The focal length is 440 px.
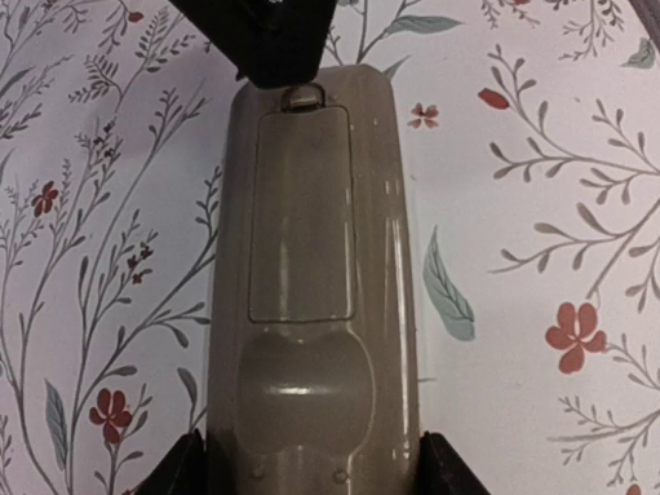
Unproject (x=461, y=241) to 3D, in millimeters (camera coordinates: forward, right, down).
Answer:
(118, 36, -2)

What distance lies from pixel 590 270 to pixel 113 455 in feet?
0.48

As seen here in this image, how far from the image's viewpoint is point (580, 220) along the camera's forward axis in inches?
4.55

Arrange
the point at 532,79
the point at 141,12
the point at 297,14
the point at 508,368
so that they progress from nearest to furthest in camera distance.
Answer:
the point at 297,14 < the point at 508,368 < the point at 532,79 < the point at 141,12

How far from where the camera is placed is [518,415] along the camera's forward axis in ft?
0.33

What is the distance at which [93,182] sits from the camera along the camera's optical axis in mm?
143

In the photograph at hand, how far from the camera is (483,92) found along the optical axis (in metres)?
0.14

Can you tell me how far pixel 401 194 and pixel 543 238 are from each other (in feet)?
0.14

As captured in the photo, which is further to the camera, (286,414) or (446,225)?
(446,225)

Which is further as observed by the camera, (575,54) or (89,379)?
(575,54)

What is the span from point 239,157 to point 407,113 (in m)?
0.06

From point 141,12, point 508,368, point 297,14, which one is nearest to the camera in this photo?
point 297,14

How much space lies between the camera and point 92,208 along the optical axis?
139 millimetres

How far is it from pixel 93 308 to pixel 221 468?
0.07m

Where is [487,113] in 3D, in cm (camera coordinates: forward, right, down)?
(13.3, 5.2, -4.3)

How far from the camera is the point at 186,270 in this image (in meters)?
0.12

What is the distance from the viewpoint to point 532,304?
0.358 ft

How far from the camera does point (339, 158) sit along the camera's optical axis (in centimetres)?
10.6

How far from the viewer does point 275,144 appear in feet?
0.36

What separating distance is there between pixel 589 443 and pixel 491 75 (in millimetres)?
119

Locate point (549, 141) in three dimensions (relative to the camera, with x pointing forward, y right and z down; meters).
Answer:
(0.126, 0.070, -0.033)

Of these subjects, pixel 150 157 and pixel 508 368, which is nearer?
pixel 508 368

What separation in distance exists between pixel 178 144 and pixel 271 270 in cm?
7.4
